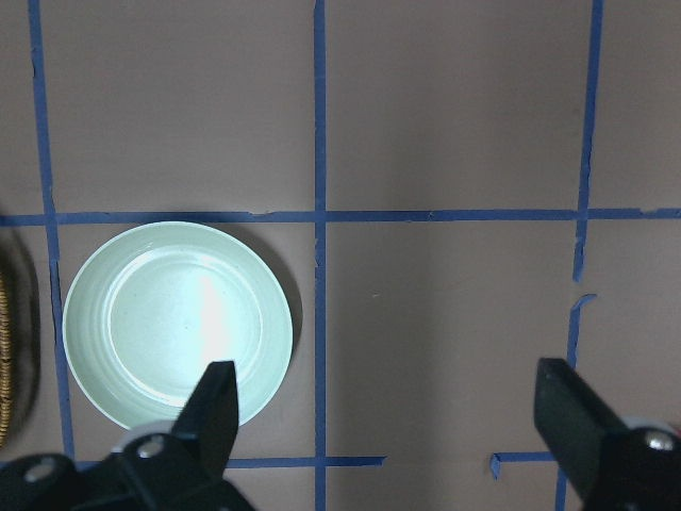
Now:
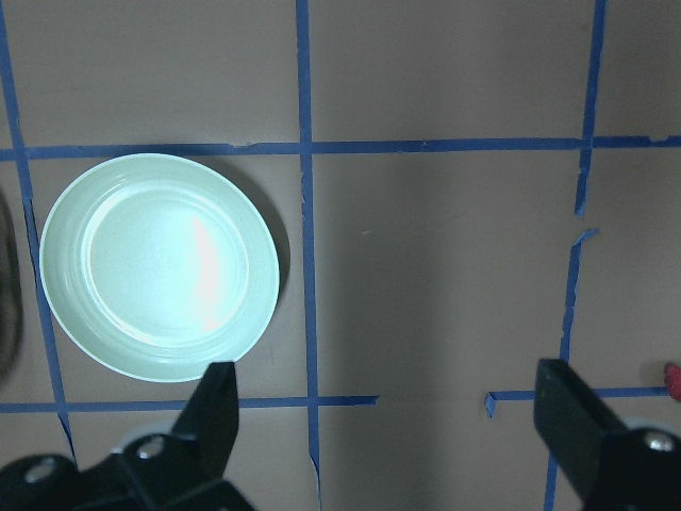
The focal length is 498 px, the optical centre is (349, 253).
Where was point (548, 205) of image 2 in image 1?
[548, 272]
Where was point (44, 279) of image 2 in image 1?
[65, 338]
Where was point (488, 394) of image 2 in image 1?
[494, 455]
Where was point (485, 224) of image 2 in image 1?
[489, 288]
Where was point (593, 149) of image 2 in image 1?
[588, 220]
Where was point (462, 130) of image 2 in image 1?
[466, 201]
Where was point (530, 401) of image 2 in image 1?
[534, 462]
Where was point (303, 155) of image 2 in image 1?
[318, 223]
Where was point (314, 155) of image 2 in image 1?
[328, 223]
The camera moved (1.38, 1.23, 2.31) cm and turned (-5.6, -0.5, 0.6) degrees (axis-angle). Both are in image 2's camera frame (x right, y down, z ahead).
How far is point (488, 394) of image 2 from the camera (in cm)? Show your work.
In image 1: (494, 455)
Lens distortion: small
With the camera's turn undone = (494, 455) rotated by (5.6, 0.5, -0.6) degrees = (496, 399)
Shift in x = 496 - 488 = 8 px, too small to triangulate
Estimated depth ≈ 48.1 cm
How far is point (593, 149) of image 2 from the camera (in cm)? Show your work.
In image 1: (588, 220)
Lens distortion: small
With the camera's turn undone = (588, 220) rotated by (5.6, 0.5, -0.6) degrees = (596, 168)
Shift in y = 168 - 149 = 19 px
Pixels from centre = 168 - 253 = -85 px
Depth = (focal length × move down - pixels from centre × move ahead) / shift = (498 × 1.23 - (-85) × 2.31) / 19 = (612.54 - (-196.35)) / 19 = 808.89 / 19 = 42.6 cm
